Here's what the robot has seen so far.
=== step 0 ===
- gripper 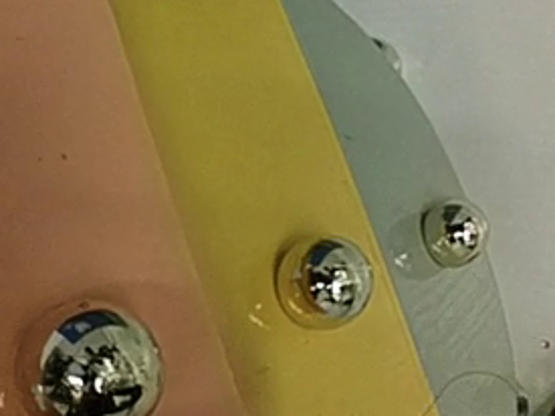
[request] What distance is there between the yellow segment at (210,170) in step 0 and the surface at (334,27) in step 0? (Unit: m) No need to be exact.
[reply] 0.10
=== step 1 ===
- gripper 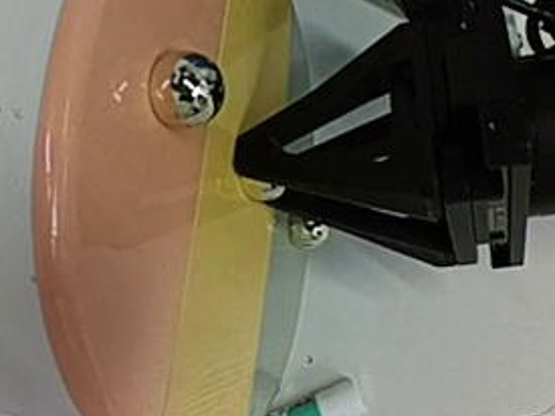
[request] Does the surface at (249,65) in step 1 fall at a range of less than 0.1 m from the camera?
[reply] No
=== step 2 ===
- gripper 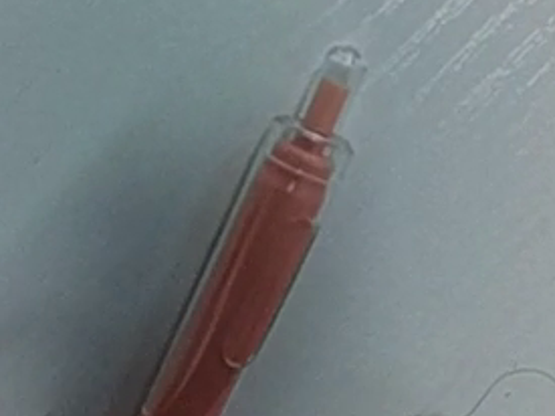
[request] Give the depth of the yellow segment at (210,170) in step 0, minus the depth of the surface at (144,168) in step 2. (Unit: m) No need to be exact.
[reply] 0.06
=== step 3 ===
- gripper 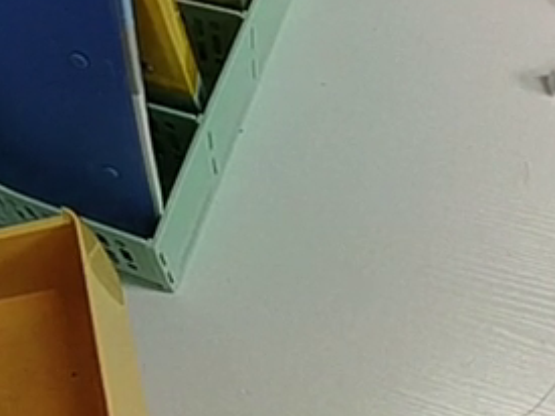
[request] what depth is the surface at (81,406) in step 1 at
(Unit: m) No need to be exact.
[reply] 0.17
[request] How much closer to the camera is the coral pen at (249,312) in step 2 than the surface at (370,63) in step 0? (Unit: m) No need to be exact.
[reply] 0.14
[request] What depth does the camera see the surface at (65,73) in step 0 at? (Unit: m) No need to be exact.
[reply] 0.13
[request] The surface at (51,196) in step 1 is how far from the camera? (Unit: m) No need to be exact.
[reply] 0.15
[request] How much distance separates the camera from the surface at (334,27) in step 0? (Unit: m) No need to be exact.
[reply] 0.23
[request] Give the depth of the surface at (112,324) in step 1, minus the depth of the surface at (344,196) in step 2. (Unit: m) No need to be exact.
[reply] 0.08
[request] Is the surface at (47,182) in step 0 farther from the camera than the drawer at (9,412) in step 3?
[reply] No
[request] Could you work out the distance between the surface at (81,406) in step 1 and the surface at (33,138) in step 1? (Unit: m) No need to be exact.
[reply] 0.07
